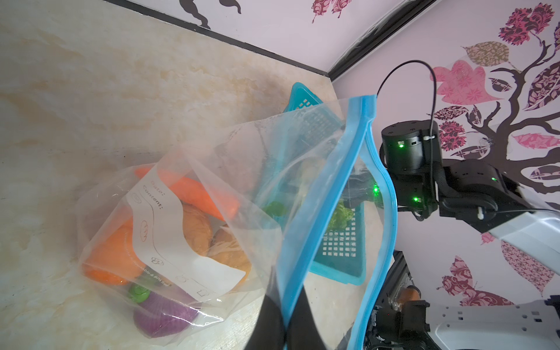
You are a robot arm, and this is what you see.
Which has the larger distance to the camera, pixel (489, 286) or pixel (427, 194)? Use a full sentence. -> Of pixel (489, 286) and pixel (427, 194), the camera is farther from pixel (489, 286).
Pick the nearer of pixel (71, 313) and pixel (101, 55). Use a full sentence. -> Comparing pixel (71, 313) and pixel (101, 55), the smaller distance from the camera belongs to pixel (71, 313).
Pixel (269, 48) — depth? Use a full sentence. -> In camera coordinates, pixel (269, 48) has a depth of 605 millimeters.
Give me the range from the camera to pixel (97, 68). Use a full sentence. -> The range from the camera to pixel (97, 68) is 290 millimeters.
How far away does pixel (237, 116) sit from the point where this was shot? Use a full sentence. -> Pixel (237, 116) is at a depth of 435 millimeters.
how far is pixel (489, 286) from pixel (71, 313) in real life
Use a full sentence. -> The estimated distance from pixel (489, 286) to pixel (71, 313) is 947 millimeters.
